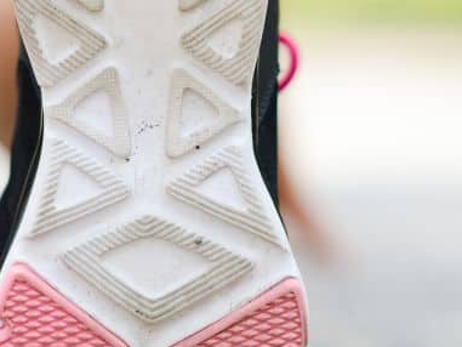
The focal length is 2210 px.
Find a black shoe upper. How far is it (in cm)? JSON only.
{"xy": [36, 125], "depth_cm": 78.1}
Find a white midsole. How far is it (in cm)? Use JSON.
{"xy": [146, 158], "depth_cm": 75.0}
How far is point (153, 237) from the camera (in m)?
0.749
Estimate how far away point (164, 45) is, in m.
0.748
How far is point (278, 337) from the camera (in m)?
0.744
